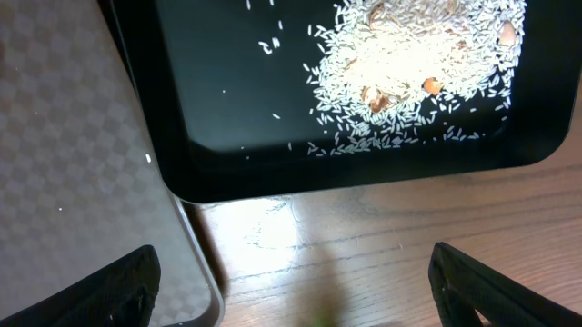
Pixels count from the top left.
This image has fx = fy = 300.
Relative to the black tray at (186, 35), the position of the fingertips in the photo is lower.
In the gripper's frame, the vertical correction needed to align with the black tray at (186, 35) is 7 centimeters up.
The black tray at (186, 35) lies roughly 18 centimeters from the fingertips.
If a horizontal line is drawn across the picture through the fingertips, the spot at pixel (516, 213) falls above it.
